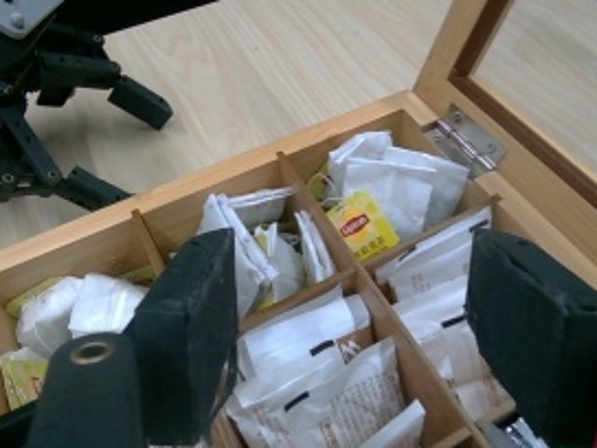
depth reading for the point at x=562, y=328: 6.8 centimetres
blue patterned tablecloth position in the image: can't see any blue patterned tablecloth
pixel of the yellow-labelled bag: x=363, y=225
